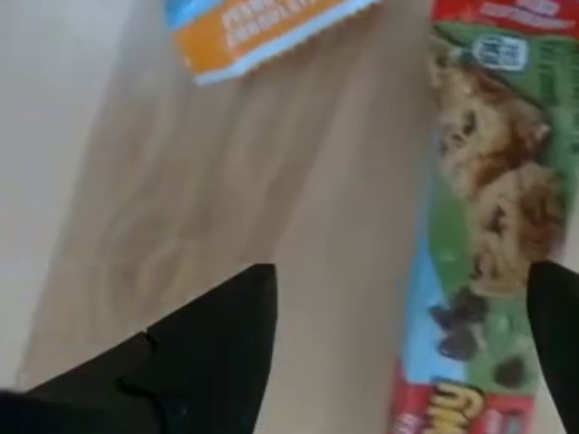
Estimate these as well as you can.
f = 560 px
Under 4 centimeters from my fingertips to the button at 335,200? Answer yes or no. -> not visible
